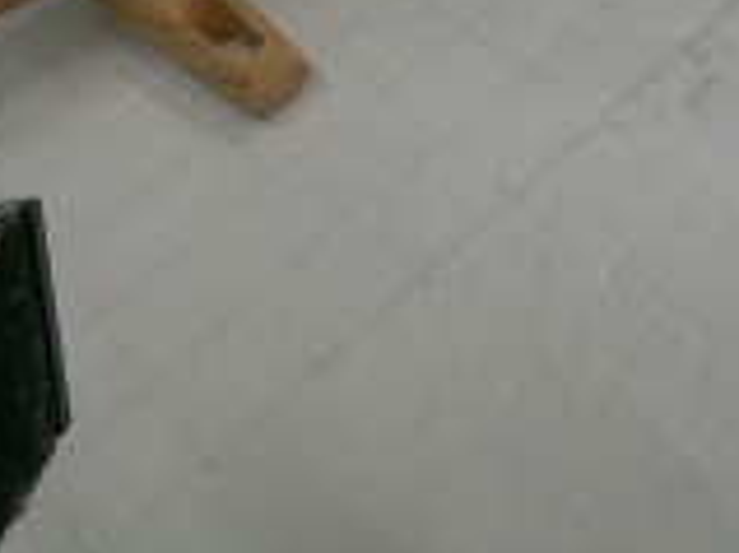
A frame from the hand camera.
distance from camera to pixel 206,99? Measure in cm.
Approximately 21.5 centimetres.
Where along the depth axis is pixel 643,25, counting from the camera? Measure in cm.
Roughly 19.8 centimetres.
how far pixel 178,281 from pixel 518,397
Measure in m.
They're about 0.068 metres apart.
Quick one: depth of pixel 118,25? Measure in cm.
The camera is 23.5 centimetres from pixel 118,25.
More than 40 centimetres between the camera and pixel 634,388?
no
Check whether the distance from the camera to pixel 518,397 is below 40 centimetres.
yes
